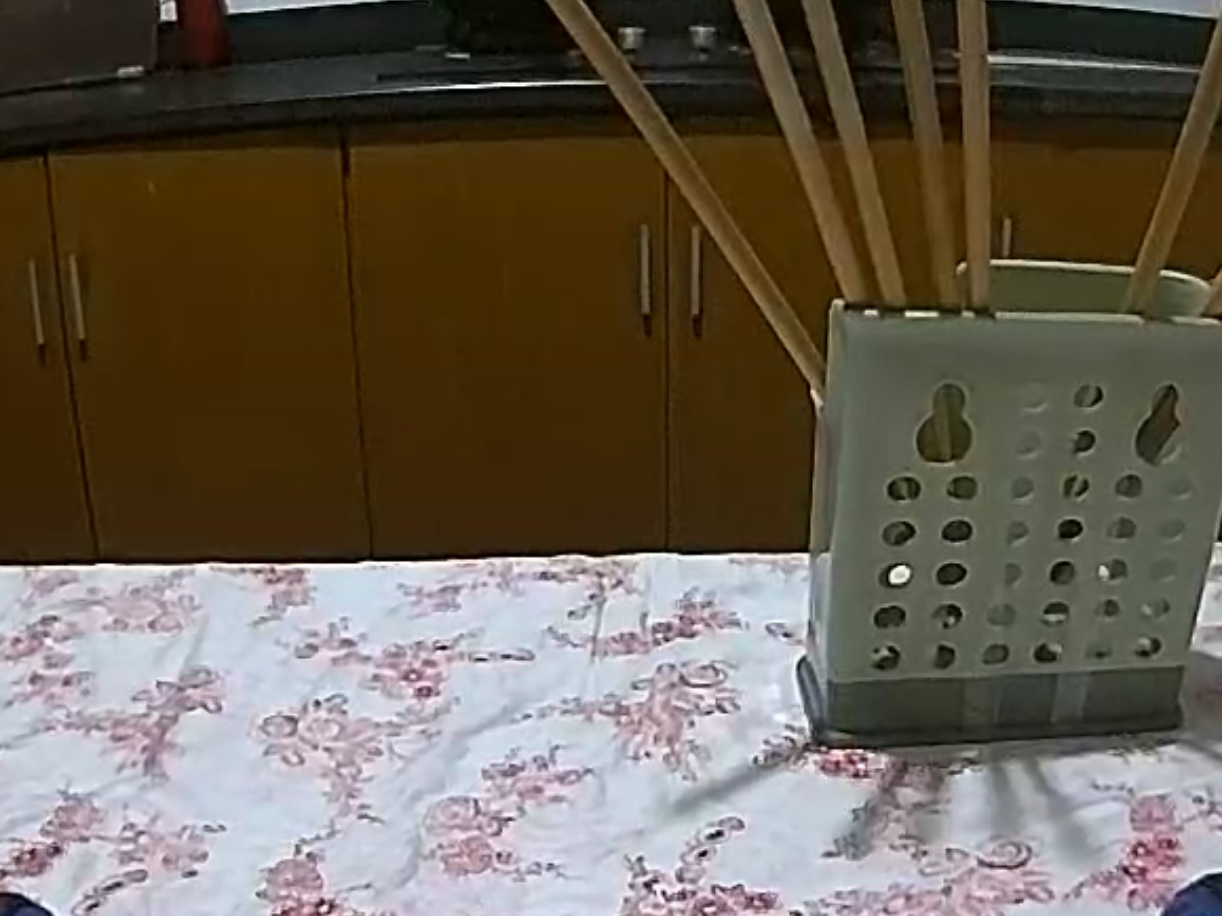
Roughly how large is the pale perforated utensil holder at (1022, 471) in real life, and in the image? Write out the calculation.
True size ≈ 15.8 cm
Opposite edges: (1010, 739), (1047, 262)
Size in the image = √((1047 - 1010)² + (739 - 262)²) = 478 px
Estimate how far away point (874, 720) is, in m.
0.414
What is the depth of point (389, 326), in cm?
155.7
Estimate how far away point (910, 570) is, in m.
0.391
